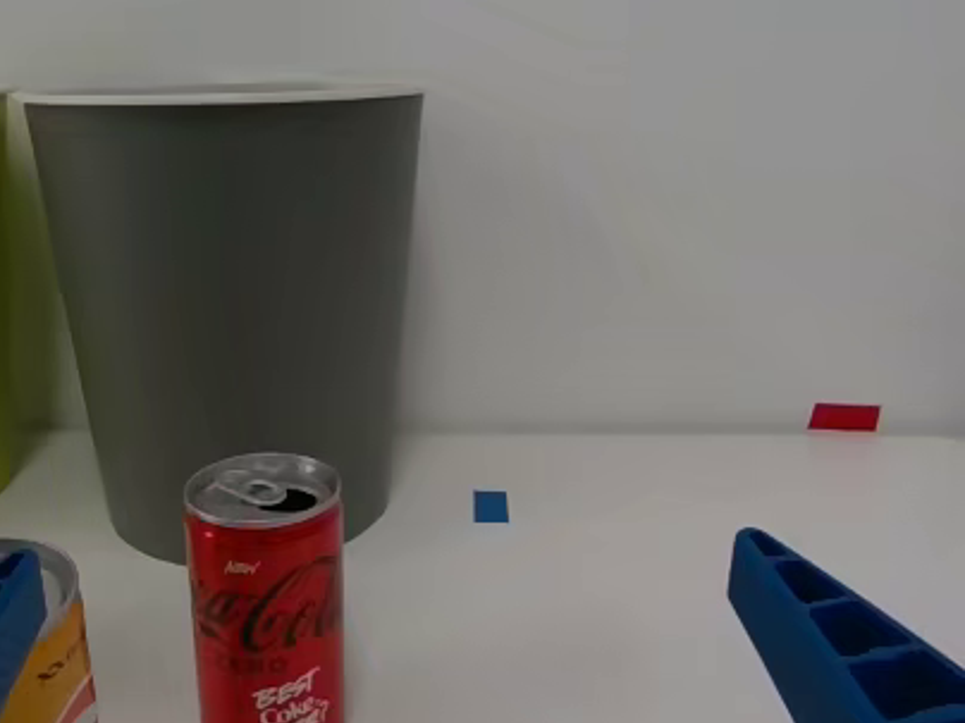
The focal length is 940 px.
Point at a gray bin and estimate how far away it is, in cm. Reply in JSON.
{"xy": [206, 275], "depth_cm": 41.5}
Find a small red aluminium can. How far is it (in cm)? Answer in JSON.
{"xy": [266, 561], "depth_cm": 29.9}
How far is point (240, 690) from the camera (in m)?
0.31
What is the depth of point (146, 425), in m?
0.45
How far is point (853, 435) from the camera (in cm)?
62.2
